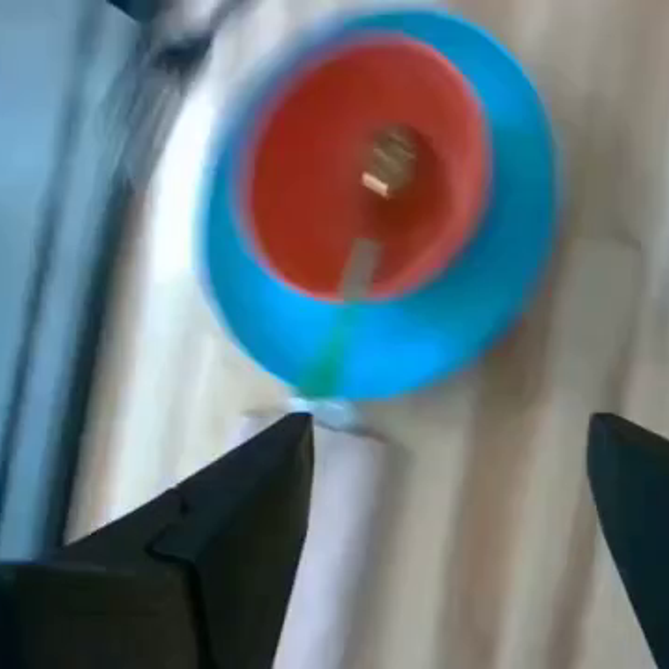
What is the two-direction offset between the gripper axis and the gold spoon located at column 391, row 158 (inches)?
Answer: left 0.9 inches / up 1.3 inches
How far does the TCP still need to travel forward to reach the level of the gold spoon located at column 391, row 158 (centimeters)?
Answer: approximately 28.7 centimeters
